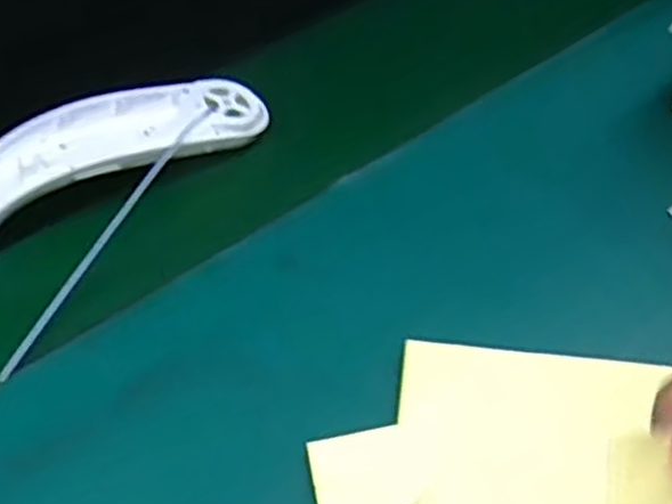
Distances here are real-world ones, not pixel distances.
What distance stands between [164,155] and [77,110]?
0.07 metres

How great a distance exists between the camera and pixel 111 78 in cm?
138.5

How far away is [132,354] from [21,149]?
14.2 cm

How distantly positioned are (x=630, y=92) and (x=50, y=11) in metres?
1.05

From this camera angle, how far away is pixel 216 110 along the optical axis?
496 mm

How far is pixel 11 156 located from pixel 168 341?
5.78 inches

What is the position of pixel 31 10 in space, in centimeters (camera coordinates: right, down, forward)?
(-48.9, -38.2, 128.7)

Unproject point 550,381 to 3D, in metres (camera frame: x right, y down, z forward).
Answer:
(0.102, 0.063, 0.387)

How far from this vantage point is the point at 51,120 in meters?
0.47

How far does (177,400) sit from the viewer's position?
0.42 meters

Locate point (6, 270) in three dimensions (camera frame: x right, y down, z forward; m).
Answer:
(-0.195, 0.012, 0.469)

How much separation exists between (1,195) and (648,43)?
1.327 ft

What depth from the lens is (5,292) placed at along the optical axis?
0.47 m

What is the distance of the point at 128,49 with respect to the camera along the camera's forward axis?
1.38 metres

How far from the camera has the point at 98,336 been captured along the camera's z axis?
43.0 centimetres

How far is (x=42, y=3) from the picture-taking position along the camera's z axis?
129.1cm

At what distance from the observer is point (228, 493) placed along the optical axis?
0.39 meters
